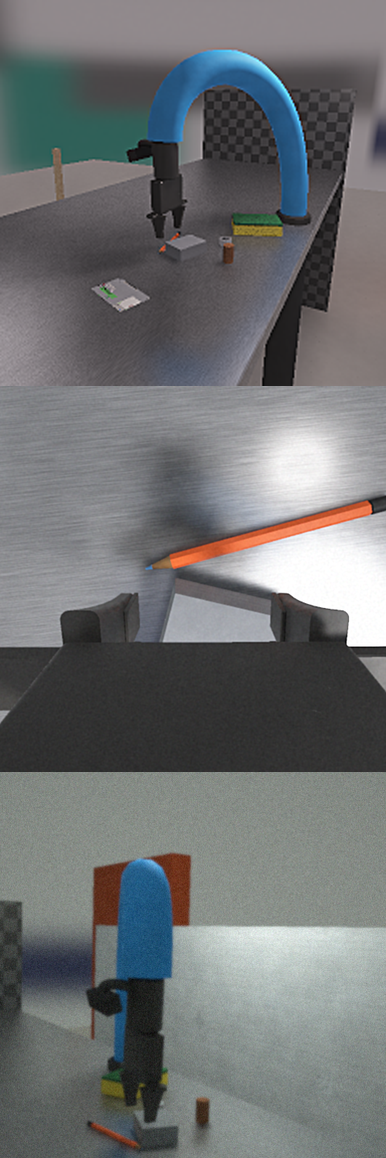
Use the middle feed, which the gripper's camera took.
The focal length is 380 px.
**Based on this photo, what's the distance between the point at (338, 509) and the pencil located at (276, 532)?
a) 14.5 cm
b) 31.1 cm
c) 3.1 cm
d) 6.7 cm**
c

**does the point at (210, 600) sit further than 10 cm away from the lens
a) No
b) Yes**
b

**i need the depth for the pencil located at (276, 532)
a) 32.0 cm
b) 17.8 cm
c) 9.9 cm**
b

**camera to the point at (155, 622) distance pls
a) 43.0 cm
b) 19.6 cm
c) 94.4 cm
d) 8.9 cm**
b

